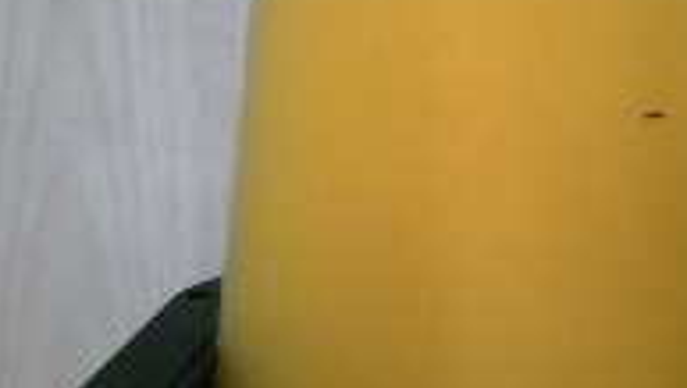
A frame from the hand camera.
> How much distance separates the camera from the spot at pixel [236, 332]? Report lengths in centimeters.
It's 7 centimeters away.
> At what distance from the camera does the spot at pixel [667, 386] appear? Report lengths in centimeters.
Around 6 centimeters.
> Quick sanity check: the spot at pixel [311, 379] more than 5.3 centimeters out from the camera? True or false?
True.
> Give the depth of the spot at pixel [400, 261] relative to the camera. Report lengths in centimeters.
Close to 7 centimeters.
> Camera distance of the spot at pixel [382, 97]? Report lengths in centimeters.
It's roughly 7 centimeters from the lens.
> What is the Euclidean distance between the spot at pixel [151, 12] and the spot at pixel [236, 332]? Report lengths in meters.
It comes to 0.12 meters.
